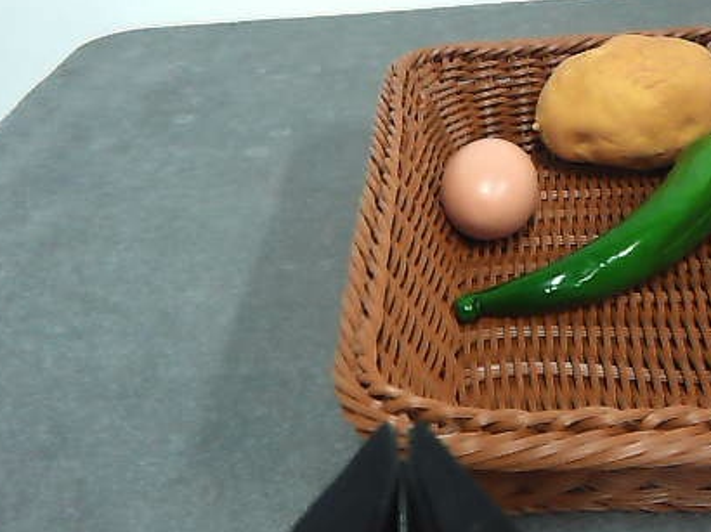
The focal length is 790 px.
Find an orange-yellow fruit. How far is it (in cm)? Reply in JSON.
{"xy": [635, 96], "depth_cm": 36.3}
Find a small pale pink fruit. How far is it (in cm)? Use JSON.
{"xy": [489, 184], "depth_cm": 33.7}
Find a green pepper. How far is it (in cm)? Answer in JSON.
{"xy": [616, 252], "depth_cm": 30.9}
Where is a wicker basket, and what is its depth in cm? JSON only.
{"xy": [652, 441], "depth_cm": 19.2}
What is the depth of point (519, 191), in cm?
34.0
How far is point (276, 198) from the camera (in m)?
0.432
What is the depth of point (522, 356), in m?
0.297
